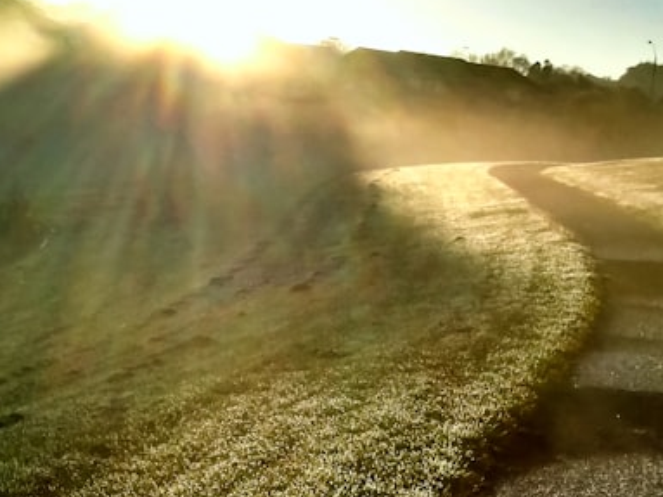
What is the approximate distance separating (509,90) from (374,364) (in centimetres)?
6130

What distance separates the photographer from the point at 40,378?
22.7ft

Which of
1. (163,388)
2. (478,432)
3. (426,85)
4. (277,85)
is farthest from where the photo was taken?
(426,85)

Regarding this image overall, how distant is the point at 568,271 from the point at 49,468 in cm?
718

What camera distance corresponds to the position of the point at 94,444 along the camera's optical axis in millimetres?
4748

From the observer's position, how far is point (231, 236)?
17.3 m

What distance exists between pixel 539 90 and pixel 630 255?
2300 inches

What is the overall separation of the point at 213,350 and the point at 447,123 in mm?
51641

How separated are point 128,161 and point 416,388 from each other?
2918cm

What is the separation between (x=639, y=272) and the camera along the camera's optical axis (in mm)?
9821

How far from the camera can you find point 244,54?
55958 millimetres

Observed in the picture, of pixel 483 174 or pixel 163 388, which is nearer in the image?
pixel 163 388

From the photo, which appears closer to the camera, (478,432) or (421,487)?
(421,487)

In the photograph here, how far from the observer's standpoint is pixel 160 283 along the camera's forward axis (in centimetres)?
1241

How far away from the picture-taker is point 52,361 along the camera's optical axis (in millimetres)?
7600

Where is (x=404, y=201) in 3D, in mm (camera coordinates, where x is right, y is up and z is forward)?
(1879, 1242, 20477)

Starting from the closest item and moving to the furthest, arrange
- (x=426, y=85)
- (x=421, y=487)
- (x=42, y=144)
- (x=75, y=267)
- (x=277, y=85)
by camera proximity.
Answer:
1. (x=421, y=487)
2. (x=75, y=267)
3. (x=42, y=144)
4. (x=277, y=85)
5. (x=426, y=85)

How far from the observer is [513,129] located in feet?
199

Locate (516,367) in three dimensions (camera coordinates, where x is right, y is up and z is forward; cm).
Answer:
(141, -91, 600)

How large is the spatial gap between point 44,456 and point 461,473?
8.06 feet

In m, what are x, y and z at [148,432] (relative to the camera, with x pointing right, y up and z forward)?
(-1.21, -1.20, 4.95)

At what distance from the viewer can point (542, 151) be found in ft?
187
